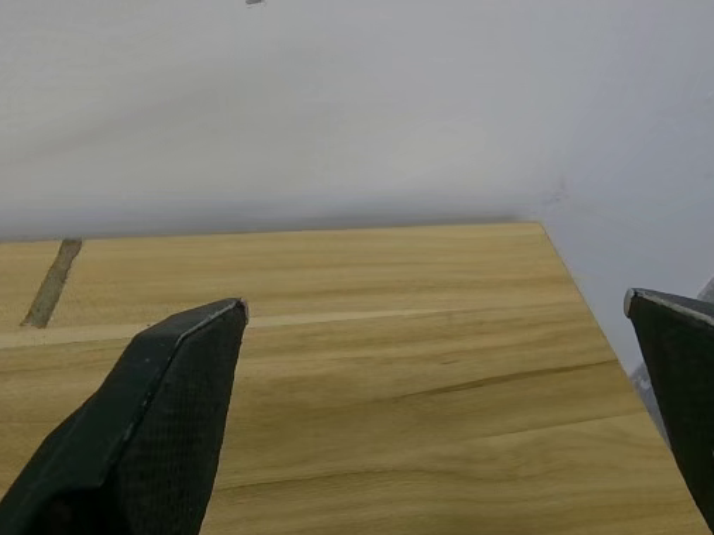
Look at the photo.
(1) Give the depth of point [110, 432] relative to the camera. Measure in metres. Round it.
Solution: 0.06 metres.
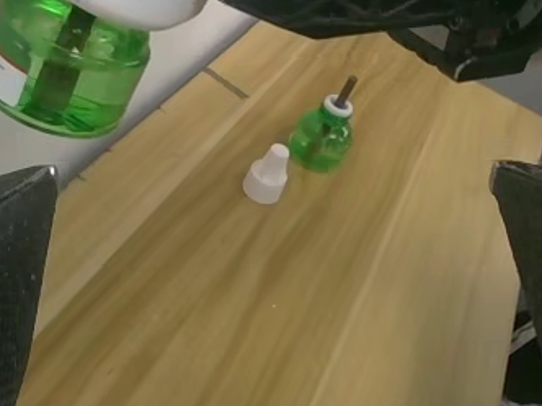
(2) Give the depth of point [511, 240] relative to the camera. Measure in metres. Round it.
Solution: 0.10 metres.
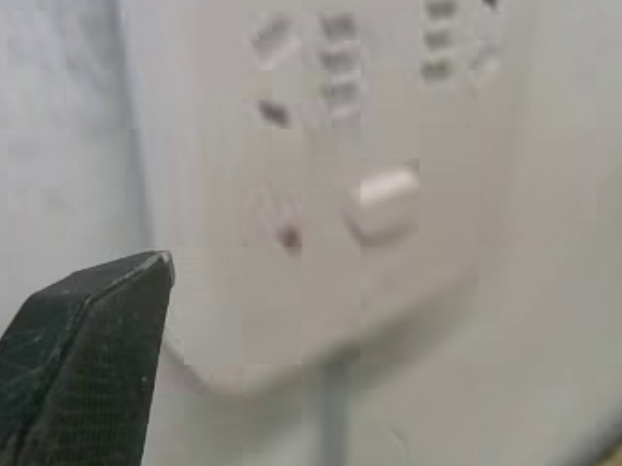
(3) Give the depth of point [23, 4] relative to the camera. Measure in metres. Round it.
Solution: 0.12 metres.
